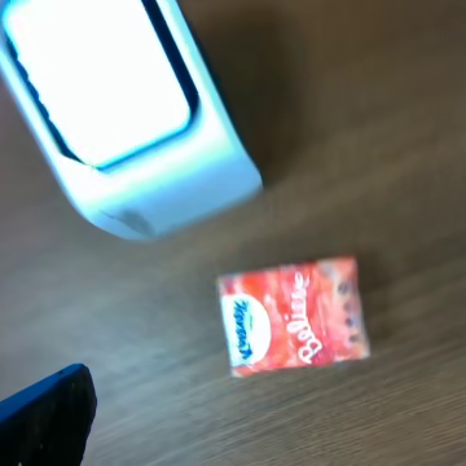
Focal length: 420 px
Filling the blank in 'the white scanner is to the ___ of the small red packet at 294,315', which word makes it false, left or right?
right
Sharing only one half of the picture, right or left, which half would mostly show the white scanner?
left
Reading the image from its top edge downward, does the small red packet at 294,315 come before the white scanner?
no
